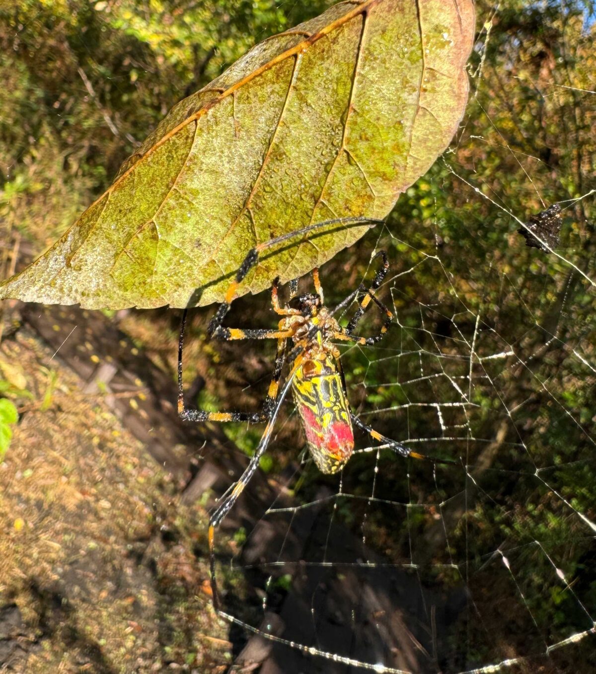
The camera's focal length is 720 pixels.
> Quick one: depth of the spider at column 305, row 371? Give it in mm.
I'd estimate 93 mm.
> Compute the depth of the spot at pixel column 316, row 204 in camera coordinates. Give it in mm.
About 48 mm.
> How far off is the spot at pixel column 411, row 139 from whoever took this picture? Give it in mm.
Estimated at 46 mm.
